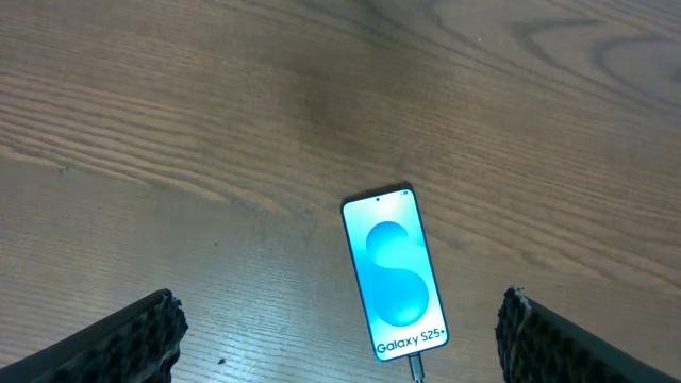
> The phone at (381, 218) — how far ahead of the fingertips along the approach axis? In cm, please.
21.9
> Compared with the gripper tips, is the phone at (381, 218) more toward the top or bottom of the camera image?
top
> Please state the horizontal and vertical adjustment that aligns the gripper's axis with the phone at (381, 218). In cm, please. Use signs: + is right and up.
(3.7, -9.8)
